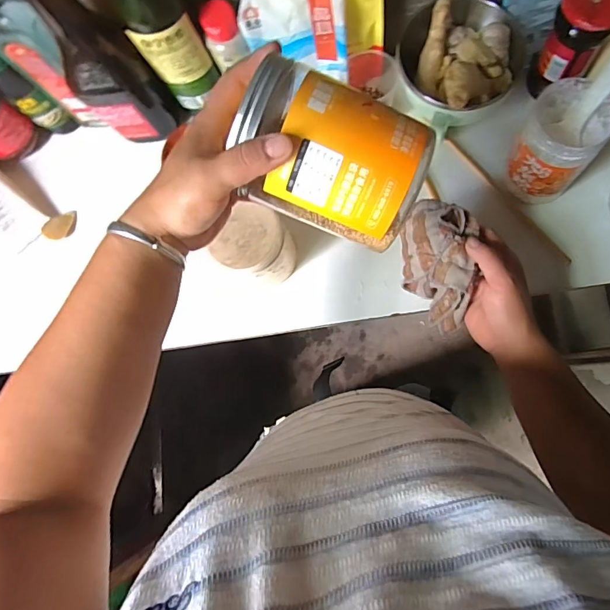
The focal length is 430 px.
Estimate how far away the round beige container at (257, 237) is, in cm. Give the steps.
Edges: (224, 225), (295, 269)
True size ≈ 9.6 cm
Size in the image = √((295 − 224)² + (269 − 225)²) = 84 px
Distance = focal length × true size / size in the image = 430 × 9.6 / 84 = 49.1 cm
